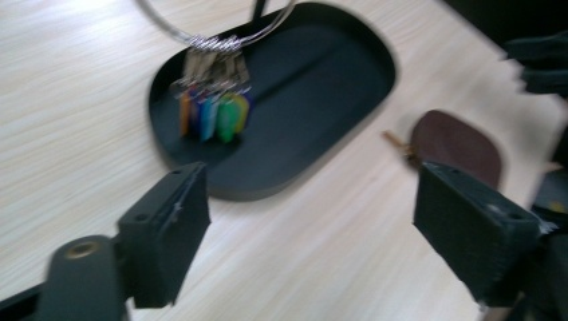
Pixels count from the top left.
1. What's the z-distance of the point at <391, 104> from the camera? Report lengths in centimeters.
35.3 centimeters
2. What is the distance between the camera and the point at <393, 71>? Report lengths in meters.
0.348 meters
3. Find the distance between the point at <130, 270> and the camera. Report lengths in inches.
2.5 inches
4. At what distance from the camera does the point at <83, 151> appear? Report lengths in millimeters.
226 millimeters
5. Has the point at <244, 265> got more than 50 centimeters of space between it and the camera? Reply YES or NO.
NO
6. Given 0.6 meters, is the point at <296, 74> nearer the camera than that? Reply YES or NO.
YES
